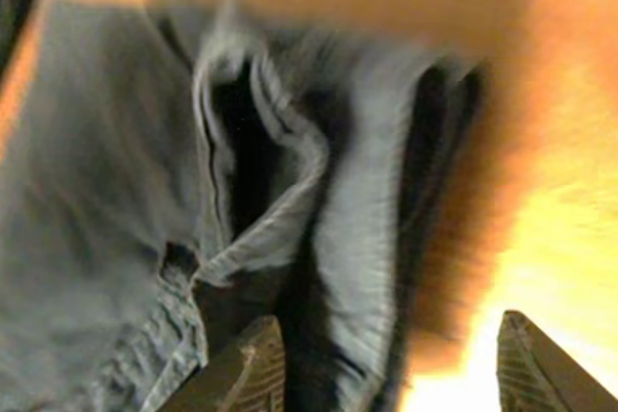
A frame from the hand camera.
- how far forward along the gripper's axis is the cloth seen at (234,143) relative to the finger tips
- 7.3 centimetres
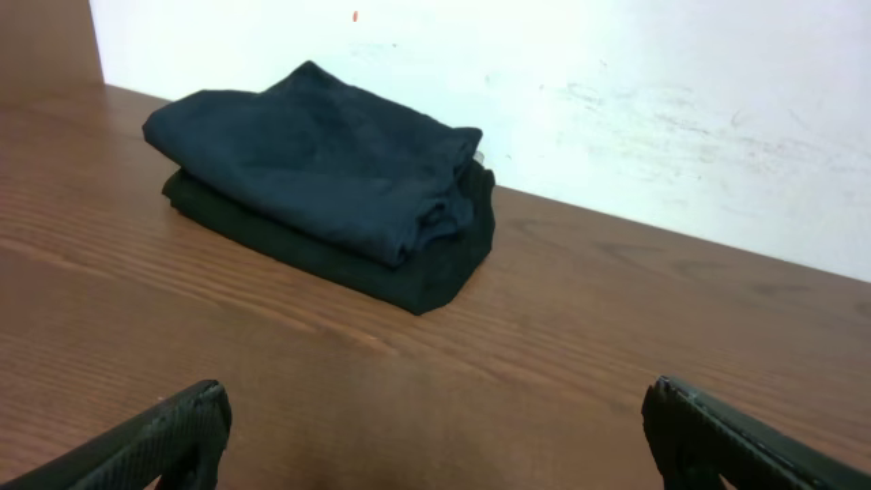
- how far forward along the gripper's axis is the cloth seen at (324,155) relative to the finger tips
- 35.4 centimetres
